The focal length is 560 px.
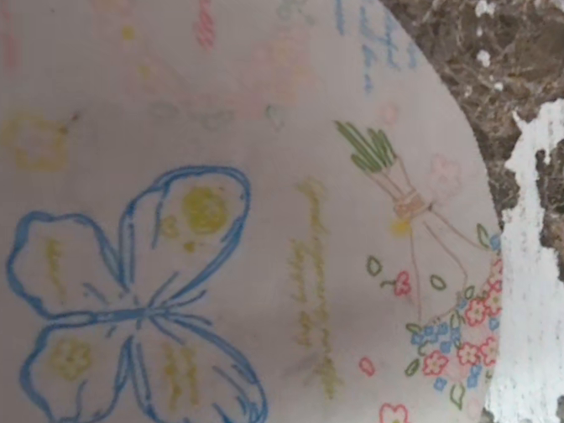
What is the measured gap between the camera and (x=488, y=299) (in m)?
0.143

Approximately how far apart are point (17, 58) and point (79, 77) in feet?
0.036

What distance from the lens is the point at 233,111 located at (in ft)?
0.457

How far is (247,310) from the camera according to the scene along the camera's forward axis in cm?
13.8

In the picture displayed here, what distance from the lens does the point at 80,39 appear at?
13.7cm

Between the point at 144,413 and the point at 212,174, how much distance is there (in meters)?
0.052

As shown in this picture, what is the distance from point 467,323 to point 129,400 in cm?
8.2

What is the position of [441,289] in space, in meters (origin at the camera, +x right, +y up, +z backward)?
(0.041, -0.019, -0.142)

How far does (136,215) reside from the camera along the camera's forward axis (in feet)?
0.450

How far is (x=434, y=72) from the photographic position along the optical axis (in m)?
0.143

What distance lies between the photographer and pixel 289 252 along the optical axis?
0.139 meters

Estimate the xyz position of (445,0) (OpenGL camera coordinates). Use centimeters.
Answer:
(4.3, 5.1, -14.6)

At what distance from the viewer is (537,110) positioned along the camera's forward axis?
0.484 ft

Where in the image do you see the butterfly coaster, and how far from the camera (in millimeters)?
(90, 252), 136 millimeters

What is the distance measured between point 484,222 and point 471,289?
0.67 inches
